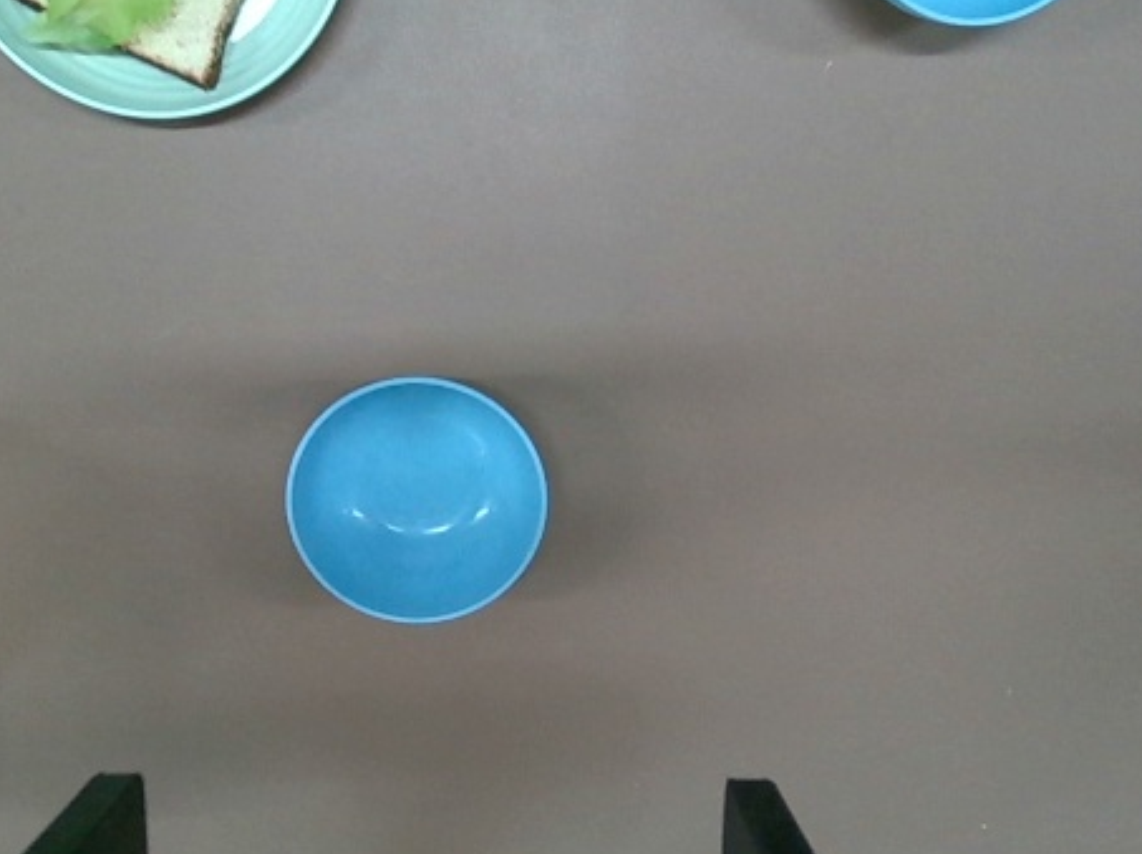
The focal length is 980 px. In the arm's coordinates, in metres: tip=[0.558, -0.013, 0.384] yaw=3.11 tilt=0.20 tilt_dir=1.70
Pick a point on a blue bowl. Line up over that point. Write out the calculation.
Blue bowl: at (419, 500)
Spot straight below the gripper: (459, 346)
Gap right in the picture ≈ -0.024 m
Gap up in the picture ≈ -0.085 m
Picture right, in the arm's axes = (cos(yaw), sin(yaw)) = (cos(3.11), sin(3.11)) = (-1.000, 0.032)
Picture up, in the arm's axes = (-sin(yaw), cos(yaw)) = (-0.032, -1.000)
Move = gap right × picture right + gap up × picture up = -0.024 × (-1.000, 0.032) + (-0.085) × (-0.032, -1.000) = (0.027, 0.084) m
Target = tip + move = (0.558, -0.013) + (0.027, 0.084) = (0.585, 0.071) m
Length of the move = √(0.027² + 0.084²) = 0.088 m
Already lined up (within 0.02 m)? 0.088 ≥ 0.02, so no
